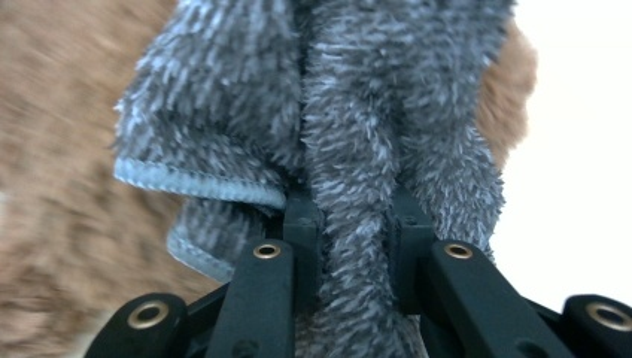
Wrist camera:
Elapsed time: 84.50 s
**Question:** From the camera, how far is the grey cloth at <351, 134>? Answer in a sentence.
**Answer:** From the viewpoint of this photo, the grey cloth at <351, 134> is 84 mm away.

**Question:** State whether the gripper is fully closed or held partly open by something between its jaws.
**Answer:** The gripper is partly open, with its jaws on either side of a fold of cloth.

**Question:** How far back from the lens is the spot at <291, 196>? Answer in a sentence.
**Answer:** Along the camera's viewing axis, the spot at <291, 196> is 89 mm out.

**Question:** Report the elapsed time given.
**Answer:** The elapsed time is 84.50 s.

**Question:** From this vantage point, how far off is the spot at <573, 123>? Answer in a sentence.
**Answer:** The range from the camera to the spot at <573, 123> is 223 mm.

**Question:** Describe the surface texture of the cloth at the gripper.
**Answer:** Fluffy, with short fibres

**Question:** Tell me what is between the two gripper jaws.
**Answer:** A fold of fluffy grey cloth is between the two gripper jaws.

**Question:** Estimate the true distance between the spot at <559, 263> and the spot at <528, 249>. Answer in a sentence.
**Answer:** Measured point to point, the spot at <559, 263> and the spot at <528, 249> are 18 mm apart.

